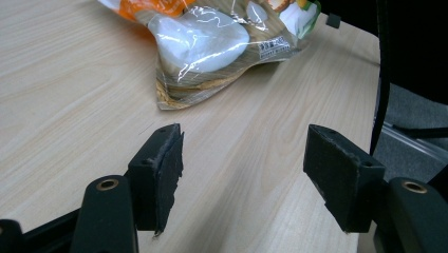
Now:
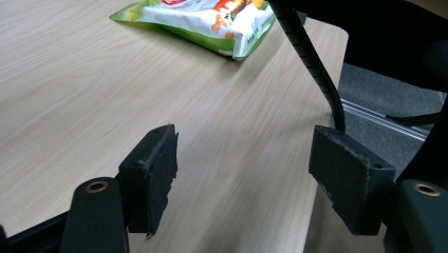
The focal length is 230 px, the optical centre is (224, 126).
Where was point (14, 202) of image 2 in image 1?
[48, 203]
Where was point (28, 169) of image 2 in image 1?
[60, 165]
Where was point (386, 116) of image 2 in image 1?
[392, 126]
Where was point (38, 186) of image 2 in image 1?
[72, 185]
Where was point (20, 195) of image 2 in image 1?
[54, 195]
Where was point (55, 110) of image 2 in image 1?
[86, 100]
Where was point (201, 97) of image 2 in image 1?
[238, 99]
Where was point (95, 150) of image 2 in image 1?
[131, 149]
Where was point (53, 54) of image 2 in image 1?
[82, 37]
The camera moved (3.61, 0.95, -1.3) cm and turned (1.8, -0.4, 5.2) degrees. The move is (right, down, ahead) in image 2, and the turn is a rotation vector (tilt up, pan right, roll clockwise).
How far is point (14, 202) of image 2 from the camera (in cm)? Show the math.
Same point in image 1: (48, 203)
Lens distortion: small
Without the rotation = (48, 203) rotated by (-1.8, 0.4, -5.2) degrees = (56, 226)
Shift in x = 56 − 14 = 42 px
Pixels from centre = 56 − 224 = -168 px
Depth = (focal length × move right − pixels from centre × move ahead) / shift = (230 × 3.61 − (-168) × (-1.3)) / 42 = (830.3 − 218.4) / 42 = 611.9 / 42 = 14.6 cm
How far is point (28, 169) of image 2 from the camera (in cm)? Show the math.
Same point in image 1: (60, 165)
Lens distortion: small
Without the rotation = (60, 165) rotated by (-1.8, 0.4, -5.2) degrees = (66, 187)
Shift in x = 66 − 28 = 38 px
Pixels from centre = 66 − 224 = -158 px
Depth = (focal length × move right − pixels from centre × move ahead) / shift = (230 × 3.61 − (-158) × (-1.3)) / 38 = (830.3 − 205.4) / 38 = 624.9 / 38 = 16.4 cm
